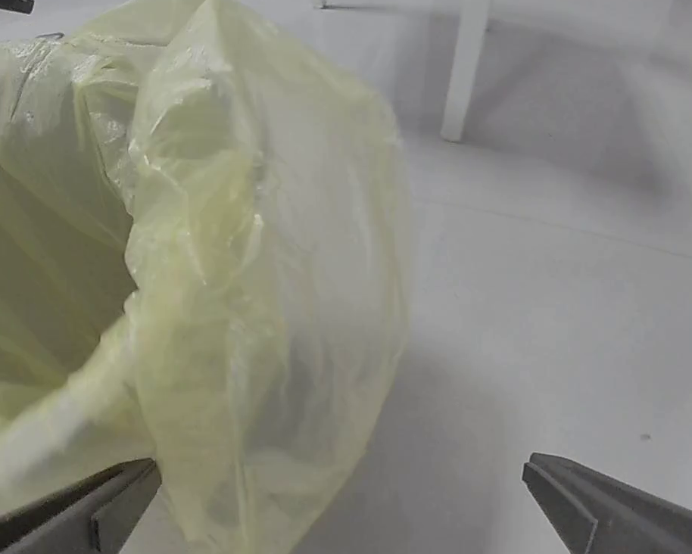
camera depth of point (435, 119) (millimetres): 490
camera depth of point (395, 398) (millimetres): 305
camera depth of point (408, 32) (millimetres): 636
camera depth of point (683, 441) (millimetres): 264
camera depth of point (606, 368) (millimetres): 306
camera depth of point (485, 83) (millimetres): 537
